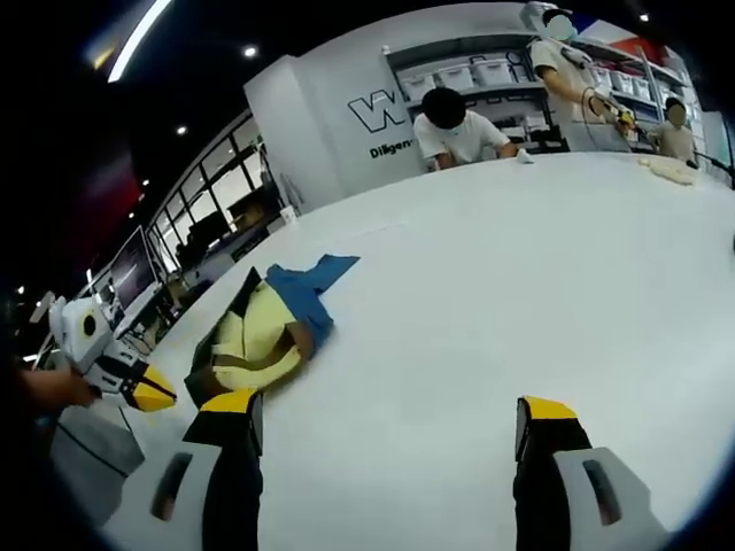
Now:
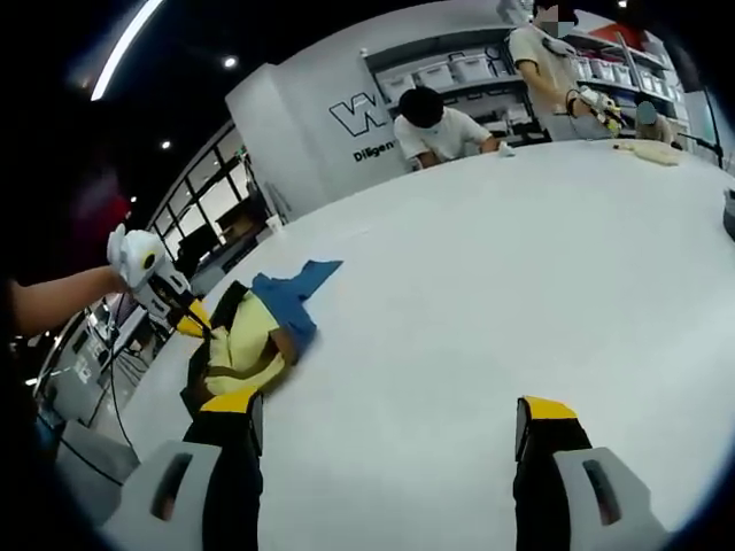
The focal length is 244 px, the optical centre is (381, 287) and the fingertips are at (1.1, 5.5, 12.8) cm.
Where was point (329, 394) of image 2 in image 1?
[339, 391]
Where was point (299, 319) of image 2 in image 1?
[315, 313]
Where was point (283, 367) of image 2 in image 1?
[298, 361]
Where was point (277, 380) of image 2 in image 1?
[290, 375]
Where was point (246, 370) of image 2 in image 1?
[258, 361]
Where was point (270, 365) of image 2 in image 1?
[283, 358]
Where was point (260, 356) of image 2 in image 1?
[274, 348]
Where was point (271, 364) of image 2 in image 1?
[285, 357]
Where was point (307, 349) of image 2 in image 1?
[323, 344]
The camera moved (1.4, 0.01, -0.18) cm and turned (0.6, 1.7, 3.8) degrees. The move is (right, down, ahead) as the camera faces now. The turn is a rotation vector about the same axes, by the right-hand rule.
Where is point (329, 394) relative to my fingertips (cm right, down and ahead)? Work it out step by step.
In image 1: (339, 391)
Lens distortion: too large to triangulate
Estimated depth ≈ 19.1 cm
Right of the camera ≈ -4.5 cm
Down from the camera ≈ 9.2 cm
From the fingertips = (right, down, depth) - fingertips = (-4.5, 9.2, 19.1) - (1.1, 5.5, 12.8) = (-5.6, 3.7, 6.3) cm
Between the fingers? no
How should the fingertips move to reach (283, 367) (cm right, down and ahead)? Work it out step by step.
In image 1: (298, 361)
Lens distortion: too large to triangulate
Estimated depth ≈ 22.8 cm
Right of the camera ≈ -10.2 cm
Down from the camera ≈ 8.4 cm
From the fingertips = (right, down, depth) - fingertips = (-10.2, 8.4, 22.8) - (1.1, 5.5, 12.8) = (-11.3, 2.9, 10.0) cm
Between the fingers? no
